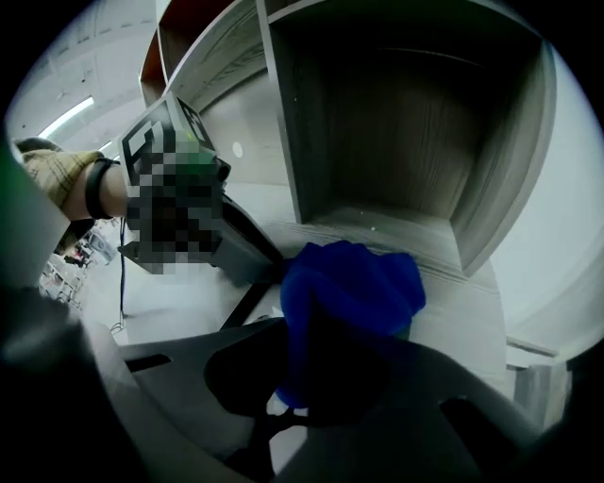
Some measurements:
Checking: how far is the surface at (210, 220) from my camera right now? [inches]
About 3.7 inches
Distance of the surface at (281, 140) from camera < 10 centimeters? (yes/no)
No
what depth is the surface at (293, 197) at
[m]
About 0.200 meters
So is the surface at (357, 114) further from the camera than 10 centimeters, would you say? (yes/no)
Yes
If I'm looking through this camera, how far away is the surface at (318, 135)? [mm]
About 186 millimeters
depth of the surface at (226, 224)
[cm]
About 10.3 centimeters
